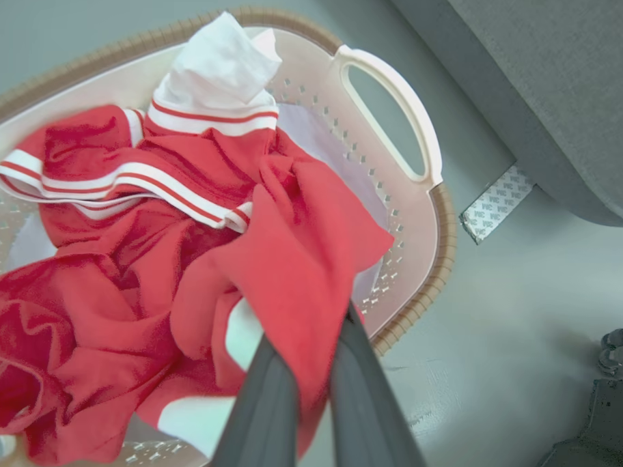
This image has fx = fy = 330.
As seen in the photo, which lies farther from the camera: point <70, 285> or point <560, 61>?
point <560, 61>

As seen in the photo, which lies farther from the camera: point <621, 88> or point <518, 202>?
point <518, 202>

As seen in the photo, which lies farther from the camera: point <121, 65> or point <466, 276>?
point <466, 276>

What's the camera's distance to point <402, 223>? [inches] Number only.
10.1

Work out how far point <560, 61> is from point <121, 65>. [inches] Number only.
13.5

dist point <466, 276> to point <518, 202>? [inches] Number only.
5.1

